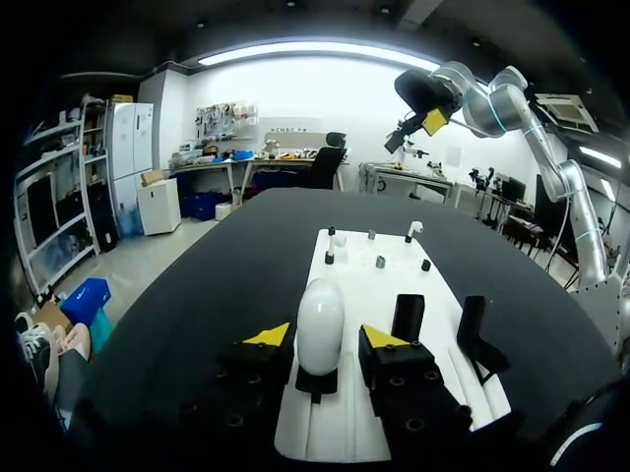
depth of the earbud case
Answer in a sentence.

From where the picture was taken, the earbud case is about 9.3 cm away.

Set the gripper width for the earbud case: how wide is it? Answer in a sentence.

The width across the earbud case works out to 2.2 cm.

